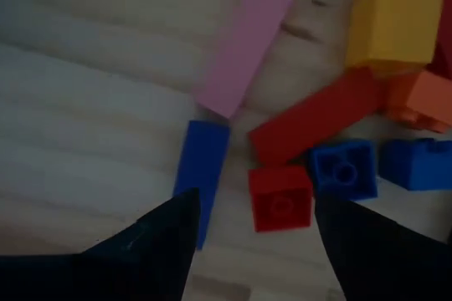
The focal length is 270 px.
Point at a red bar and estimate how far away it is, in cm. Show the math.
Position in the image: (316, 113)
Endpoints: (256, 156), (378, 80)
Size in pixels = sqrt((378 - 256)^2 + (156 - 80)^2) = 144 px
Physical size ≈ 8.0 cm
Depth = focal length * physical size / size in pixels = 270 * 8.0 / 144 = 15.0 cm
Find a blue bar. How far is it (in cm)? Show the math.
Position in the image: (202, 167)
Endpoints: (175, 178), (216, 188)
Size in pixels = sqrt((216 - 175)^2 + (188 - 178)^2) = 42 px
Physical size ≈ 2.5 cm
Depth = focal length * physical size / size in pixels = 270 * 2.5 / 42 = 16.1 cm
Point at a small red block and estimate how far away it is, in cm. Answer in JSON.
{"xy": [280, 198], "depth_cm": 15.1}
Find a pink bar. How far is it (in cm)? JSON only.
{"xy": [241, 54], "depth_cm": 14.9}
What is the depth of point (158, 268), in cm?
6.4
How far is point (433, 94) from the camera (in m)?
0.136
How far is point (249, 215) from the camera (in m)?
0.177
